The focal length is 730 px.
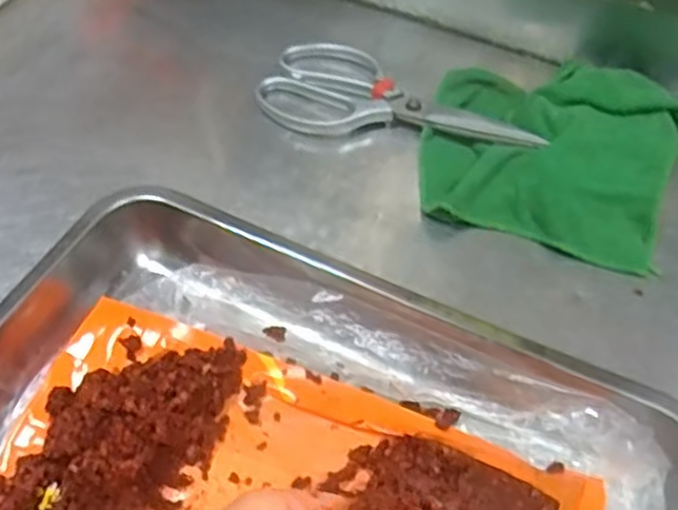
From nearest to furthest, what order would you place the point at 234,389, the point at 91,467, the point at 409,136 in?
the point at 91,467 < the point at 234,389 < the point at 409,136

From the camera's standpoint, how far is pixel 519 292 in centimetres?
48.0

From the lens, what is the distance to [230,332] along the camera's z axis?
1.436 feet

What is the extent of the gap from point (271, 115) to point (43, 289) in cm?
22.5

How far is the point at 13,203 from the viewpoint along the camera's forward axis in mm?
518

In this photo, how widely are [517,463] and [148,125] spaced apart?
0.37m

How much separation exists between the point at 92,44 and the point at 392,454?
0.43 metres

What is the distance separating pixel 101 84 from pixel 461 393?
0.38m

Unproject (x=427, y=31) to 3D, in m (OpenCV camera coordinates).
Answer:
(0.080, -0.201, 0.651)

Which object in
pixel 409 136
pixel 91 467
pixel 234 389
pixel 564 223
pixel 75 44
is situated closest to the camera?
pixel 91 467

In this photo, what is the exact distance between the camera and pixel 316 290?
439 mm

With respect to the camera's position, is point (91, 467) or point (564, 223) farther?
point (564, 223)

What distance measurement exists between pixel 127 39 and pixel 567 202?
0.39 meters

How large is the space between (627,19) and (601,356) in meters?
0.29

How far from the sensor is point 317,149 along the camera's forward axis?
21.94 inches

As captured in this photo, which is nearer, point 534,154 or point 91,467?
point 91,467

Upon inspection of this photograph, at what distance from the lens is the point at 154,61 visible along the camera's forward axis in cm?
60.3

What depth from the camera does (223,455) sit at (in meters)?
0.41

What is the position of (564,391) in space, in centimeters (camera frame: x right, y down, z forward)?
(12.5, 7.5, 40.1)

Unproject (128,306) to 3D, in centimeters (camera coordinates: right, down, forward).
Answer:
(-13.0, 3.2, 45.0)

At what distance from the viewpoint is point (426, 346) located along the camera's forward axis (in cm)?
40.9

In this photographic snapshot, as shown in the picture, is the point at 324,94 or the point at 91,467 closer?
the point at 91,467

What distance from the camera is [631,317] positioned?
18.67 inches
